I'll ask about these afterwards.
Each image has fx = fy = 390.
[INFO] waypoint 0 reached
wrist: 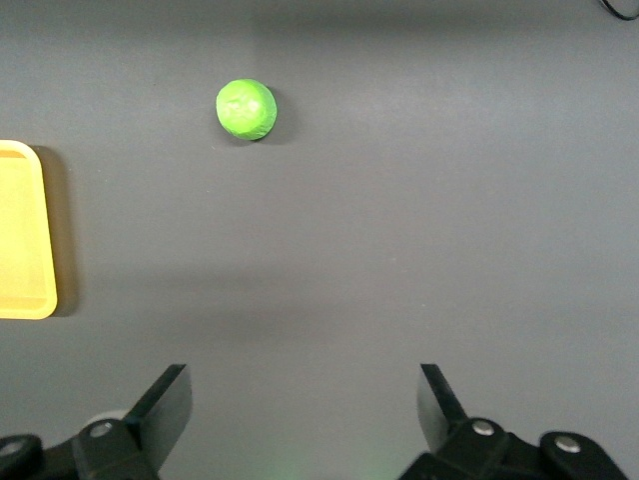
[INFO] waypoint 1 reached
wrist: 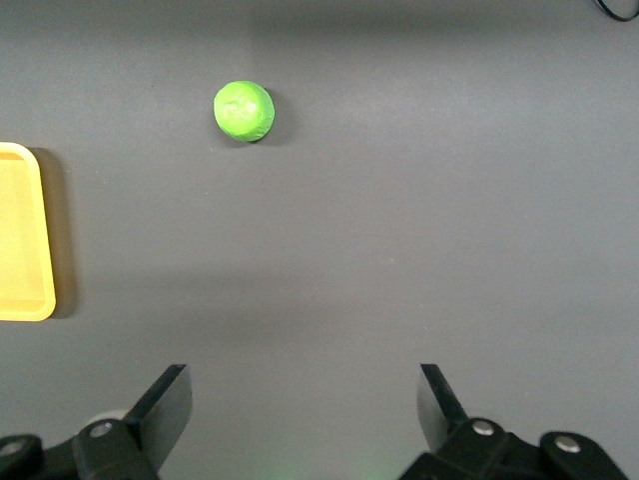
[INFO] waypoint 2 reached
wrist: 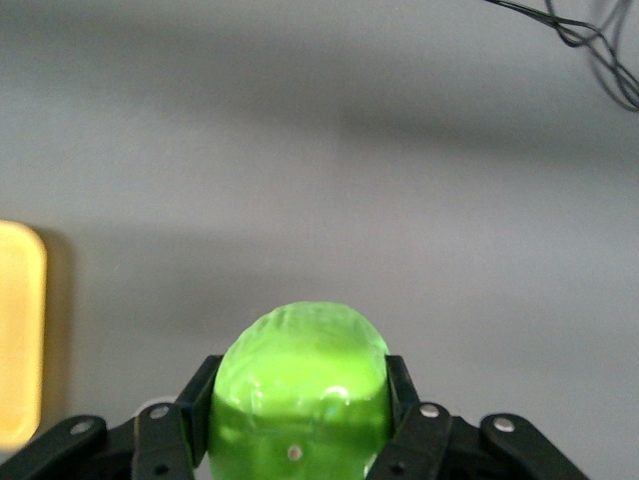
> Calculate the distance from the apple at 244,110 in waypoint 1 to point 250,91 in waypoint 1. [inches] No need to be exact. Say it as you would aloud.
One inch.
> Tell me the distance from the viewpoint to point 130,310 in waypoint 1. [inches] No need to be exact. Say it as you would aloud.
Twenty-four inches.
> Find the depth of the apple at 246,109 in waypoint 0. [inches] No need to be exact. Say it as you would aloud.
Eighteen inches.
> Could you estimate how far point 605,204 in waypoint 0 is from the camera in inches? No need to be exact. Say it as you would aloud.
Twenty-two inches.
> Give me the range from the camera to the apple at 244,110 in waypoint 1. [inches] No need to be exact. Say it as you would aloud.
Nineteen inches.
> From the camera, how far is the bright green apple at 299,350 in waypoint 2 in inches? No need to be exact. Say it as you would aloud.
Five inches.
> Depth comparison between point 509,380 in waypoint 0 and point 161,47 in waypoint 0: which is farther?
Point 509,380 in waypoint 0.
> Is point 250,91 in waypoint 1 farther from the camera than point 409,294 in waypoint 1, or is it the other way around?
Point 409,294 in waypoint 1.
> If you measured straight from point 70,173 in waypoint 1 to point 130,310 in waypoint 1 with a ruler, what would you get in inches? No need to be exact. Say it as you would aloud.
Nine inches.
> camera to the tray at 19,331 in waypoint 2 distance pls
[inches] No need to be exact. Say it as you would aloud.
Eighteen inches.
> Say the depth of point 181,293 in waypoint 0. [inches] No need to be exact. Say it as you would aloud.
Twenty-four inches.
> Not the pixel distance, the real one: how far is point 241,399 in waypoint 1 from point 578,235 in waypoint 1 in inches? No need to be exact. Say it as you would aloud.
Twenty-three inches.
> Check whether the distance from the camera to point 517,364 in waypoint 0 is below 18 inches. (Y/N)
N.
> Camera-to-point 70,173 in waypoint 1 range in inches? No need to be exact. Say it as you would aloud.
Twenty-two inches.
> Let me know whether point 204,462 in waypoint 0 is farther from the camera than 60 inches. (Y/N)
N.
